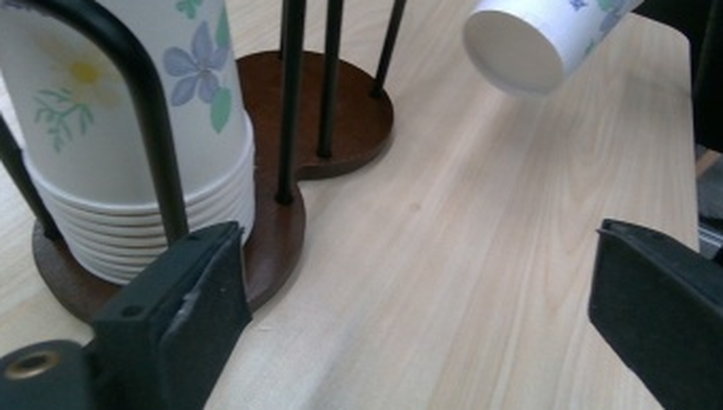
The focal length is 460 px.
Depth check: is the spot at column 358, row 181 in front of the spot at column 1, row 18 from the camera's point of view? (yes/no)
No.
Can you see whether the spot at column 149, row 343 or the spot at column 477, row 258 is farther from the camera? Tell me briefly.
I think the spot at column 477, row 258.
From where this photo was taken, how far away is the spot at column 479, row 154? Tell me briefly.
The spot at column 479, row 154 sits about 0.277 meters away.
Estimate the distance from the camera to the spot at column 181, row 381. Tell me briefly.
Maybe 0.072 meters.
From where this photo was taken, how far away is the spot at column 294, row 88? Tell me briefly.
I'd estimate 0.169 meters.
